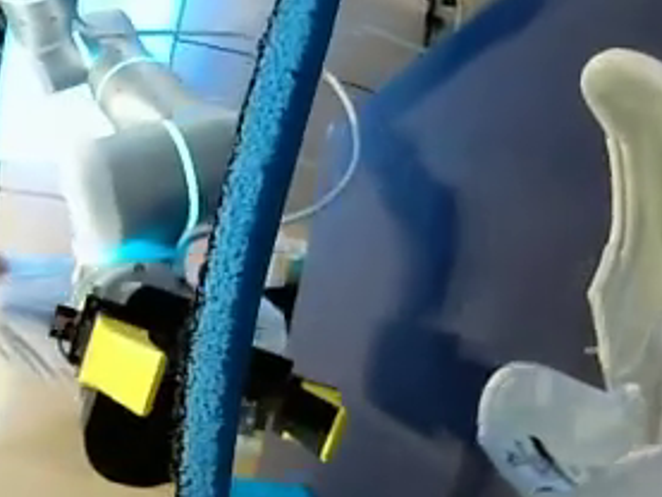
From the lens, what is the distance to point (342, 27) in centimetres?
228.0

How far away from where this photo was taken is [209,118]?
1.451 feet

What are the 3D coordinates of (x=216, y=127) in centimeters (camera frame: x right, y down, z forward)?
(-9.4, -10.8, 42.8)

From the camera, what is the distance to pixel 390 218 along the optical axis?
68.3 cm

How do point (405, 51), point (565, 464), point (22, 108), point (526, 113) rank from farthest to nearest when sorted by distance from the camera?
point (405, 51) → point (22, 108) → point (526, 113) → point (565, 464)

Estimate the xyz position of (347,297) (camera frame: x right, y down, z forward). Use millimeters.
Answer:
(25, 72, 759)

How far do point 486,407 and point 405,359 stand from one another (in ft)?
1.328

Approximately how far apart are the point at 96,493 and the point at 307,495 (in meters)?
2.138

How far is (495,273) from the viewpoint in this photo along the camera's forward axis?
43.3 cm

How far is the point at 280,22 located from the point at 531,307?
1.174ft

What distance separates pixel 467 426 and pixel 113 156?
0.365 meters

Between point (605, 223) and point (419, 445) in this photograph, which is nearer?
point (605, 223)

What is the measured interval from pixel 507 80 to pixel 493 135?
0.062m

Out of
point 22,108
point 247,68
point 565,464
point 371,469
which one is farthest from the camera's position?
point 247,68

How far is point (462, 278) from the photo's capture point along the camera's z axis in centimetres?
48.2

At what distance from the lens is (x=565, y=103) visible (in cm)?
38.5

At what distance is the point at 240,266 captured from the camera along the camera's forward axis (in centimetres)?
6.4

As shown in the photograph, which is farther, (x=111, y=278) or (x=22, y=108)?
(x=22, y=108)

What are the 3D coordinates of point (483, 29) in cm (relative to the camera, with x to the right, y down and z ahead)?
(18.6, -25.8, 53.1)

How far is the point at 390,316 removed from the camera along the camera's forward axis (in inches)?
23.91

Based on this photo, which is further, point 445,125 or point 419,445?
point 445,125

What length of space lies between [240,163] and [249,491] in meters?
0.654

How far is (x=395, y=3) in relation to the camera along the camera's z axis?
239.4 centimetres
